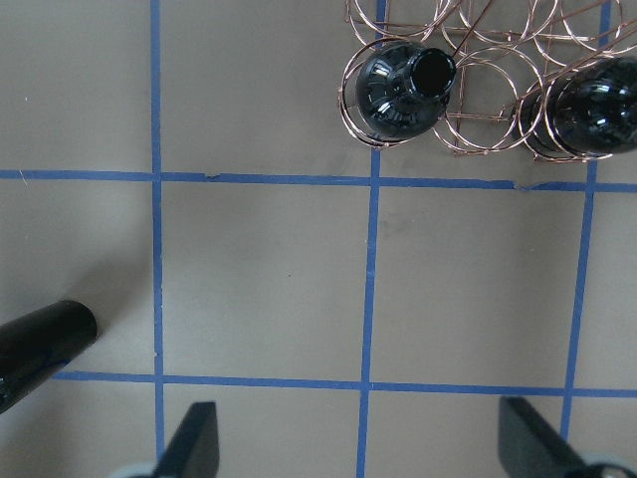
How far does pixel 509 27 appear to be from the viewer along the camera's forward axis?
48.5cm

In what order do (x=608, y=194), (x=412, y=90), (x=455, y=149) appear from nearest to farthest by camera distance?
1. (x=412, y=90)
2. (x=455, y=149)
3. (x=608, y=194)

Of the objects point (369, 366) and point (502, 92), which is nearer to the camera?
point (502, 92)

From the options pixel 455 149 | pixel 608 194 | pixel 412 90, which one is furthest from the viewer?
pixel 608 194

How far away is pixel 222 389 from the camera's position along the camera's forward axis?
0.547m

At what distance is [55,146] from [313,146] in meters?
0.287

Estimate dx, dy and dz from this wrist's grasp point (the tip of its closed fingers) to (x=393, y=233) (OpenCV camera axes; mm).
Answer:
(70, -64, 357)

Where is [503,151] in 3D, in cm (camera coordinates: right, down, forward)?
(19.8, -9.5, 50.3)

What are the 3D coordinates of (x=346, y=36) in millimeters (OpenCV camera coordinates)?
(28, -215, 491)

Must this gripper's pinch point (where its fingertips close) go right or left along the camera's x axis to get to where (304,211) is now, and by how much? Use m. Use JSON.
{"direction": "left", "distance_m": 0.030}

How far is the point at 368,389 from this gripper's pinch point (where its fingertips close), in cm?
40.3

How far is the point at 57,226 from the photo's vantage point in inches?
20.73

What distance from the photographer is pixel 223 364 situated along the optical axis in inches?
21.36

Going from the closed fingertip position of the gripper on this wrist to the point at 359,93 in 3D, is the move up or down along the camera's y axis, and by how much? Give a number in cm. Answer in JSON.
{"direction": "up", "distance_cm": 16.7}

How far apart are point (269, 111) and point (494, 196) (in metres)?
0.263

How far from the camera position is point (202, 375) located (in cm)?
54.5

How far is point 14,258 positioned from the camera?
0.533 m

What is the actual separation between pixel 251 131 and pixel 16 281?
0.325 m

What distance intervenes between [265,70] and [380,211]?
0.648ft

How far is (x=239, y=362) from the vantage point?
0.542 meters

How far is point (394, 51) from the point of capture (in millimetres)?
333

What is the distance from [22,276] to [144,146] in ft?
0.694

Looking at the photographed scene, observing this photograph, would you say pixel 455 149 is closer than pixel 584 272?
Yes

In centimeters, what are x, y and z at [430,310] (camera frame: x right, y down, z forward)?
(12.5, 8.1, 52.8)

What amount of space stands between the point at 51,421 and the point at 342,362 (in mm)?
361

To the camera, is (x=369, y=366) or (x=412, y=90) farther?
(x=369, y=366)

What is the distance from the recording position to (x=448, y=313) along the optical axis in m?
0.528
